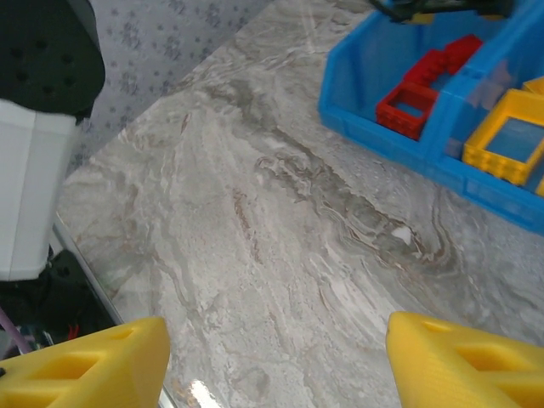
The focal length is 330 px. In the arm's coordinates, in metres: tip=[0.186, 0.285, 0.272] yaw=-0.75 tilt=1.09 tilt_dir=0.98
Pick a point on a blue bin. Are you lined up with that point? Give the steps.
Blue bin: at (371, 59)
Spot straight below the gripper: (360, 403)
Gap right in the picture ≈ 0.081 m
Gap up in the picture ≈ 0.368 m
Picture right, in the arm's axes = (cos(yaw), sin(yaw)) = (cos(-0.75), sin(-0.75)) = (0.732, -0.682)
Picture up, in the arm's axes = (-sin(yaw), cos(yaw)) = (0.682, 0.732)
Move = gap right × picture right + gap up × picture up = 0.081 × (0.732, -0.682) + 0.368 × (0.682, 0.732) = (0.310, 0.214) m
Goal = tip + move = (0.186, 0.285) + (0.310, 0.214) = (0.496, 0.499) m
Distance to move = √(0.310² + 0.214²) = 0.377 m
Lined up (within 0.02 m)? 0.377 ≥ 0.02, so no
